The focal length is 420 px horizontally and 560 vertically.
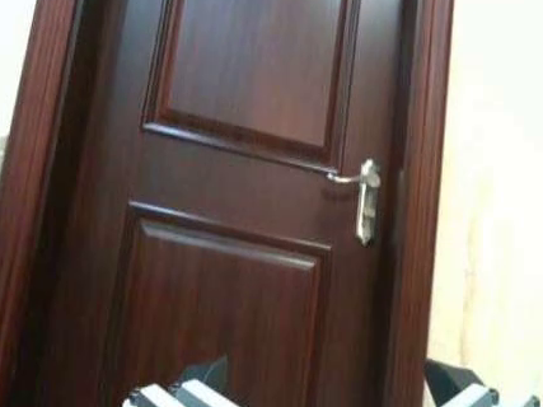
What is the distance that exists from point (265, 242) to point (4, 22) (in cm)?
55.8

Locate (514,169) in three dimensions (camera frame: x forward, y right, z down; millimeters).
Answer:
(803, 491, -52)

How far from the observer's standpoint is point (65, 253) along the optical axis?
0.827 metres

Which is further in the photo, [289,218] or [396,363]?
[289,218]

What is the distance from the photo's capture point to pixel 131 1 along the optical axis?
92.5 centimetres

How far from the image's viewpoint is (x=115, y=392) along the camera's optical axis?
805 mm

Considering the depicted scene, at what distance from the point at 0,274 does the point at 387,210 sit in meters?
0.706

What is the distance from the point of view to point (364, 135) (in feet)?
2.983

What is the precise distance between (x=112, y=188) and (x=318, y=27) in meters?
0.515

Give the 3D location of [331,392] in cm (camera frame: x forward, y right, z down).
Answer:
(81.9, 12.1, 28.7)

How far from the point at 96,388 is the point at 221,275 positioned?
28.4 cm

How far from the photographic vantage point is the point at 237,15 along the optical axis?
94.4 cm

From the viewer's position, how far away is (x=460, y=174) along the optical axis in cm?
80.0

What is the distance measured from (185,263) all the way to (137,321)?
0.398 feet

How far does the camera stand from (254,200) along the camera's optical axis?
0.871 meters

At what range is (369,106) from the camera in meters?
0.922

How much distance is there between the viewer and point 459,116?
0.821 meters

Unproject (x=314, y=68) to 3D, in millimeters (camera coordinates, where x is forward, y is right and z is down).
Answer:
(932, 98, -225)

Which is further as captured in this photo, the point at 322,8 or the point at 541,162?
the point at 322,8

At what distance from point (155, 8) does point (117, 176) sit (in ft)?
0.944

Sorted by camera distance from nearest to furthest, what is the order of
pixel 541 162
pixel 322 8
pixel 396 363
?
pixel 396 363 → pixel 541 162 → pixel 322 8

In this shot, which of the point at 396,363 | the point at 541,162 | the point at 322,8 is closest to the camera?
the point at 396,363
